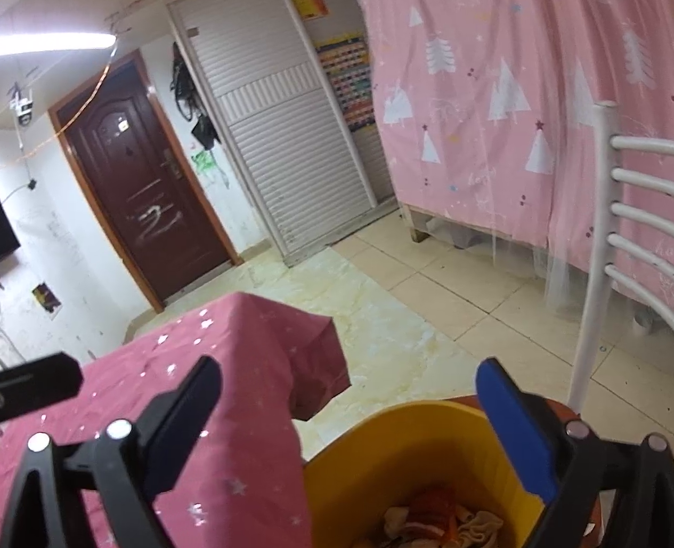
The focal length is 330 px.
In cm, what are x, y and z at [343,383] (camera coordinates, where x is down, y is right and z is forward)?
(18.8, 1.1, 54.5)

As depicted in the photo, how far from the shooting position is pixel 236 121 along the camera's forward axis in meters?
1.765

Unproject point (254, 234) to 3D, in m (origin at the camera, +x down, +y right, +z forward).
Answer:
(-0.332, -0.687, 2.677)

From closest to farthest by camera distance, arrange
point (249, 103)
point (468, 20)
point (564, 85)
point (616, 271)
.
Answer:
1. point (616, 271)
2. point (564, 85)
3. point (468, 20)
4. point (249, 103)

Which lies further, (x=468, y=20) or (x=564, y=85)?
(x=468, y=20)

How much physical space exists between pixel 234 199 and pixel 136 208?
833 millimetres

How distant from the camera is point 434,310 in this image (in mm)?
1324

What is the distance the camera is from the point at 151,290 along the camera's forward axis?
2.457 m

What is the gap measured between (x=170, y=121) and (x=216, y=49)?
77.6cm

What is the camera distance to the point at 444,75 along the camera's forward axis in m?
1.074

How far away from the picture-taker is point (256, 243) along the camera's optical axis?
2710mm

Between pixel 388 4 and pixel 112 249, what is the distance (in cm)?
255.6

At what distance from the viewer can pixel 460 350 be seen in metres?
1.098

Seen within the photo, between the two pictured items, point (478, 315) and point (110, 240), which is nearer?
point (478, 315)

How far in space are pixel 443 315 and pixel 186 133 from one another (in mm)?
2201

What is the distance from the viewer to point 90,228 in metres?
2.080

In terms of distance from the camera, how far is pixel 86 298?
1918mm

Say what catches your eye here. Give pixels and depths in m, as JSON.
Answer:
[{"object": "yellow bin", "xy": [396, 451], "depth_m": 0.309}]
